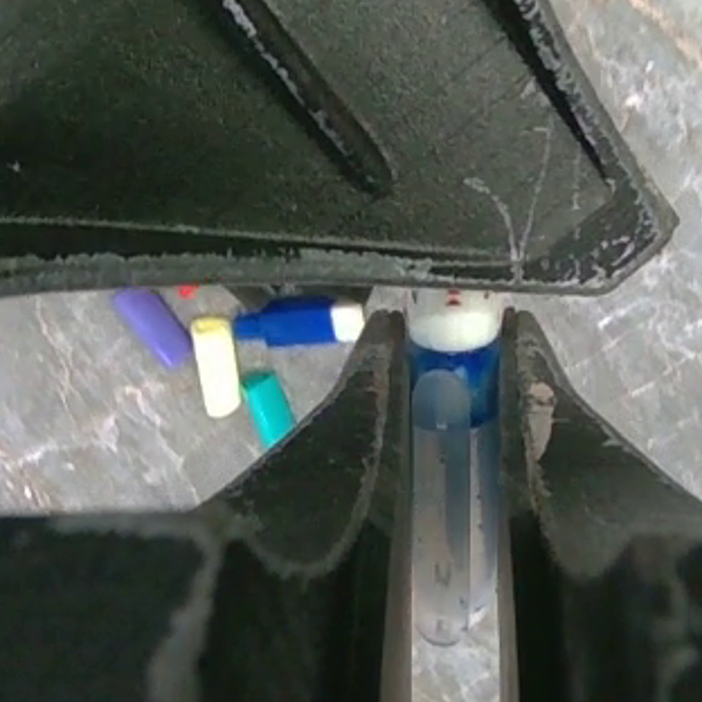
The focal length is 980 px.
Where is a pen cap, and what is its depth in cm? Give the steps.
Position in the image: (217, 367)
Edges: (208, 316), (226, 415)
Size in pixels = sqrt((226 - 208)^2 + (415 - 316)^2) = 101 px
Real size: about 3.4 cm
Depth = focal length * real size / size in pixels = 980 * 3.4 / 101 = 33.0 cm
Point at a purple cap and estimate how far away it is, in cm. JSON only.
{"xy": [151, 322], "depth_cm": 31.1}
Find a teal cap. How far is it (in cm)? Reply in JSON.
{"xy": [268, 408], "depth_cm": 32.0}
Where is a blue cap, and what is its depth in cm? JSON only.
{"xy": [295, 322], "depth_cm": 30.3}
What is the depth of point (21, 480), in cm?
35.0
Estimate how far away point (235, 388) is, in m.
0.320
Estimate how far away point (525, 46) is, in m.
0.100
